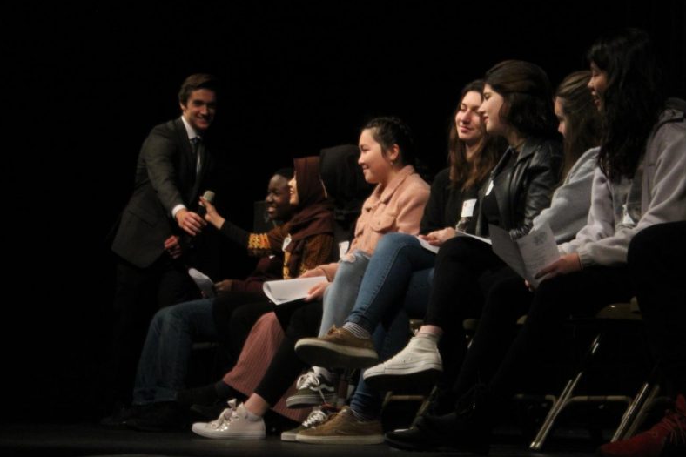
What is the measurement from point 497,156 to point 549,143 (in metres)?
0.79

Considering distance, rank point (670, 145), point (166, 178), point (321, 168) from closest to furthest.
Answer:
point (670, 145) < point (321, 168) < point (166, 178)

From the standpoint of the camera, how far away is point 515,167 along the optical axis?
250 inches

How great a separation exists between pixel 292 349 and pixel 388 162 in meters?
0.84

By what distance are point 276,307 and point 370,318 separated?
4.68 ft

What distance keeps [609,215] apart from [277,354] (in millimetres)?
1842

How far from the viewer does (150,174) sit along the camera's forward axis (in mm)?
9794

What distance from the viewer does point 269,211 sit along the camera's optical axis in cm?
940

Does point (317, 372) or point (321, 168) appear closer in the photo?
point (317, 372)

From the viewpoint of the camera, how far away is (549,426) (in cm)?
563

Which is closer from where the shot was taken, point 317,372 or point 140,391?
point 317,372

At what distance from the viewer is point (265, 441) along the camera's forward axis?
6659 mm

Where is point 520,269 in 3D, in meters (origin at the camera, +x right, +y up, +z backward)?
(0.39, -0.09, -5.26)

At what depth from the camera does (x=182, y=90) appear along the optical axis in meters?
10.0

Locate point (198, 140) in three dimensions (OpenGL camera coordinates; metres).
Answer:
(-0.61, 0.37, -9.99)

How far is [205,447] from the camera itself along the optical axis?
6045 millimetres

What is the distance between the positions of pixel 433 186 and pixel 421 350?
1916 mm

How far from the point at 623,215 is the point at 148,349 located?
151 inches

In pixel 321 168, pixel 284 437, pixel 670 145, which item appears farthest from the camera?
pixel 321 168

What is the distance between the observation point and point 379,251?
625 cm

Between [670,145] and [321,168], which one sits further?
[321,168]

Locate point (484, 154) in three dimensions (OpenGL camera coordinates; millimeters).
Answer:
(424, 222, -7148)

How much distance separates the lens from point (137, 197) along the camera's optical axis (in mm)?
9982
